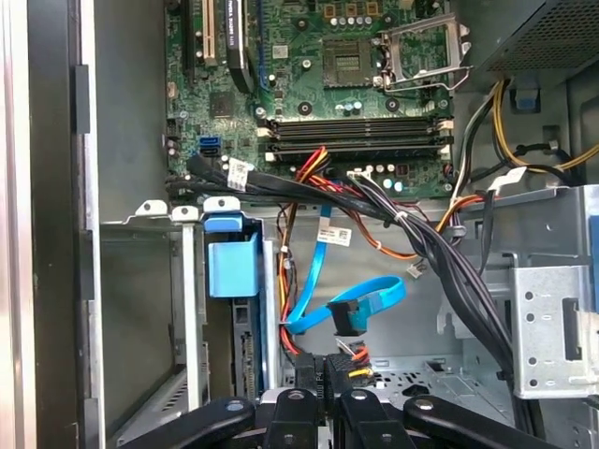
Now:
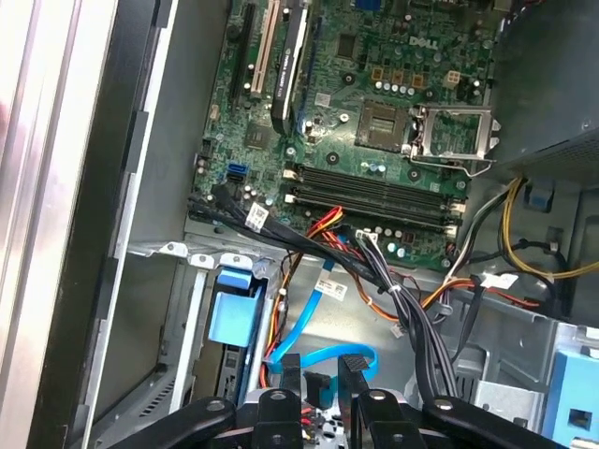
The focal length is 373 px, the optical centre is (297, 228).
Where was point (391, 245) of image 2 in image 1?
[387, 181]
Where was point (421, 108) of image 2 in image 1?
[383, 35]
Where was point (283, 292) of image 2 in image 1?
[285, 249]
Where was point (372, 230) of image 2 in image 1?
[363, 169]
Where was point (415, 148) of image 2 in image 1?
[386, 77]
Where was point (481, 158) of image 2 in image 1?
[457, 67]
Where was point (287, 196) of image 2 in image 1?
[267, 155]
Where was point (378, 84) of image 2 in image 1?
[333, 21]
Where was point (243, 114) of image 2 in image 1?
[203, 86]
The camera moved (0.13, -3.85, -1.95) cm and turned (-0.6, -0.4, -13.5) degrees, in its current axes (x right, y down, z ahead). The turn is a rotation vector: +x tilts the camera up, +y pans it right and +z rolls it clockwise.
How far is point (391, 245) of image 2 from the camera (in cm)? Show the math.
Same point in image 1: (387, 181)
Lens distortion: small
With the camera's turn undone = (387, 181) rotated by (0.6, 0.4, 13.5) degrees = (399, 200)
Disparity in y = 200 - 245 = -45 px
Pixels from centre = 200 - 228 = -28 px
Depth = (focal length * move down - pixels from centre * move ahead) / disparity = (373 * (-3.85) - (-28) * (-1.95)) / (-45) = (-1436.05 - 54.6) / (-45) = -1490.65 / (-45) = 33.1 cm
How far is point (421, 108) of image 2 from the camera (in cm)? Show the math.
Same point in image 1: (383, 35)
Lens distortion: small
With the camera's turn undone = (383, 35) rotated by (0.6, 0.4, 13.5) degrees = (430, 56)
Disparity in y = 56 - 108 = -52 px
Pixels from centre = 56 - 228 = -172 px
Depth = (focal length * move down - pixels from centre * move ahead) / disparity = (373 * (-3.85) - (-172) * (-1.95)) / (-52) = (-1436.05 - 335.4) / (-52) = -1771.45 / (-52) = 34.1 cm
